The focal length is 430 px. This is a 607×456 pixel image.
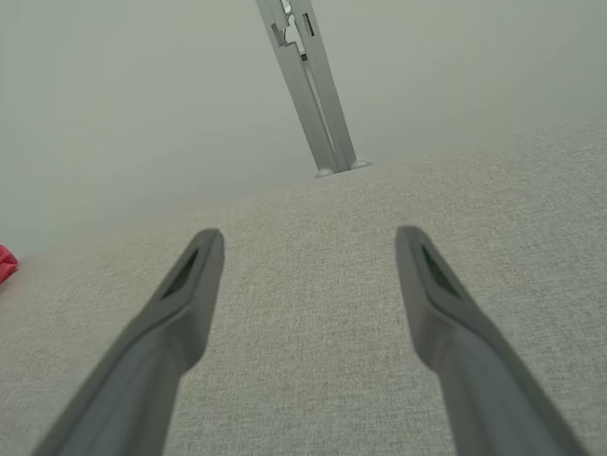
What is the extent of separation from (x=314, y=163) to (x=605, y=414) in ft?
2.11

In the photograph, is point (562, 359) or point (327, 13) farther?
point (327, 13)

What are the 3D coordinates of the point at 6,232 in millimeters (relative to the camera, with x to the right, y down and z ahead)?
(-702, 12, 996)

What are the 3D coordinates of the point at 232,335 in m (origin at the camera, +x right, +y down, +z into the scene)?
(-0.049, 0.074, 0.300)

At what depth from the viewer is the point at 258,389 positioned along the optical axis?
25.8cm

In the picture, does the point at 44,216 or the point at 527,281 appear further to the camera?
the point at 44,216

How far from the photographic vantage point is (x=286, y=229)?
0.39m

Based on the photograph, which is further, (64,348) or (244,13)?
(244,13)

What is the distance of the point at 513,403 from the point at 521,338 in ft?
0.61

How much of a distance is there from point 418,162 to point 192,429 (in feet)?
1.02

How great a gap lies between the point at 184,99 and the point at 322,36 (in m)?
0.27

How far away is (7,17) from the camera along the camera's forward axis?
2.308ft

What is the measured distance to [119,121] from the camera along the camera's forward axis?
0.79 metres

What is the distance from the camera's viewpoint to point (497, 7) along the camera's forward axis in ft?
1.99

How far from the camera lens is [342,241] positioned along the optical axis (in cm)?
34.7

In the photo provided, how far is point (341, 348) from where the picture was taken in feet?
0.86

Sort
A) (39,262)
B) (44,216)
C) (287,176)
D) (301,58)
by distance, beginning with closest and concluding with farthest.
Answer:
(39,262), (301,58), (287,176), (44,216)

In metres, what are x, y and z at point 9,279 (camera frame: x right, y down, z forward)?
(-0.376, 0.067, 0.541)

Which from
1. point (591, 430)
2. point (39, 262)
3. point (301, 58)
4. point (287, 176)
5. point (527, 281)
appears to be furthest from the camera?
point (287, 176)

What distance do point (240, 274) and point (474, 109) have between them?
1.726 feet

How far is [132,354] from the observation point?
0.07 metres

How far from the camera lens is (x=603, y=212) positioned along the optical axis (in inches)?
11.21

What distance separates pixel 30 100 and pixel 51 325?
1.932 ft
